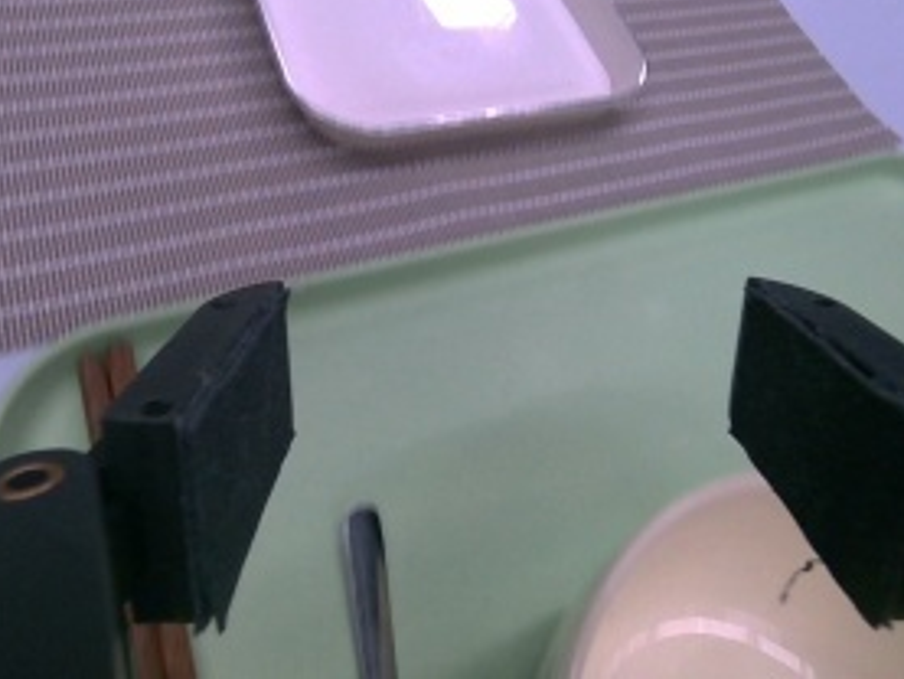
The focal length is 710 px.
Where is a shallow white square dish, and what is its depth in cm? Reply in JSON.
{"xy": [448, 31], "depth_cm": 29.9}
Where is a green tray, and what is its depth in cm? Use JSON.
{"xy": [510, 360], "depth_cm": 22.4}
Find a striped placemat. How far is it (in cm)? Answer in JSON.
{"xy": [44, 164], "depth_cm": 22.4}
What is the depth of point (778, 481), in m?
0.092
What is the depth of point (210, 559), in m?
0.070
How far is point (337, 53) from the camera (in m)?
0.276
